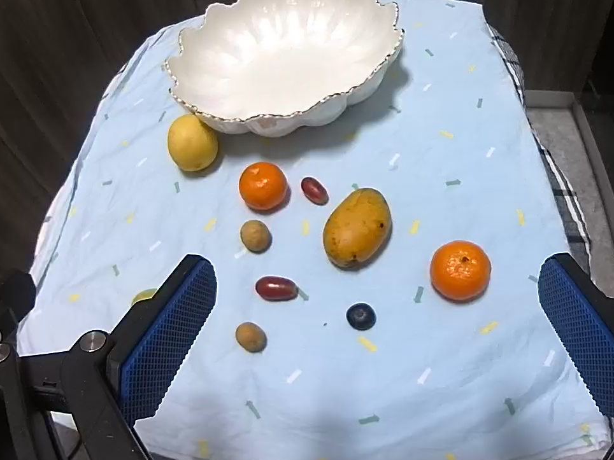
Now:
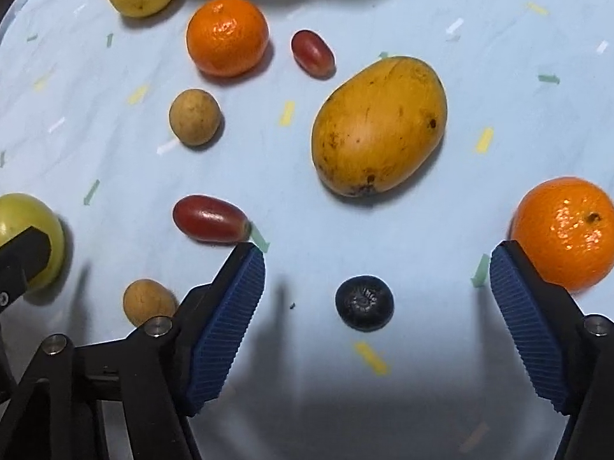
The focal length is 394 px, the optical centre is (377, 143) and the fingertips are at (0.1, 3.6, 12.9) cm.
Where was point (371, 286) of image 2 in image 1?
[363, 307]
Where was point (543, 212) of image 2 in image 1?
[440, 261]
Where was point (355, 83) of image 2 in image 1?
[340, 210]
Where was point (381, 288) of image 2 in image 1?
[368, 308]
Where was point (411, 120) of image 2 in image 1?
[369, 226]
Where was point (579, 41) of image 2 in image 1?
[475, 150]
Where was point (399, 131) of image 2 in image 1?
[364, 232]
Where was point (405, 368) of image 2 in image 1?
[385, 346]
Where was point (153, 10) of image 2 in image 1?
[204, 166]
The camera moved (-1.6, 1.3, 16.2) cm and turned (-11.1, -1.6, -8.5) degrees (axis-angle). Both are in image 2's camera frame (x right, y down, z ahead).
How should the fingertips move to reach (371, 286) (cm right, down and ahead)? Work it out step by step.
In image 1: (363, 307)
Lens distortion: too large to triangulate
Estimated depth ≈ 13.9 cm
Right of the camera ≈ -0.2 cm
Down from the camera ≈ 5.3 cm
Offset = (right, down, depth) - fingertips = (-0.2, 5.3, 13.9) - (0.1, 3.6, 12.9) = (-0.3, 1.7, 1.0) cm
Between the fingers? no
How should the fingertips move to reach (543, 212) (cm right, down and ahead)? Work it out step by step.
In image 1: (440, 261)
Lens distortion: too large to triangulate
Estimated depth ≈ 13.7 cm
Right of the camera ≈ 6.2 cm
Down from the camera ≈ 2.6 cm
Offset = (right, down, depth) - fingertips = (6.2, 2.6, 13.7) - (0.1, 3.6, 12.9) = (6.1, -1.0, 0.8) cm
Between the fingers? no
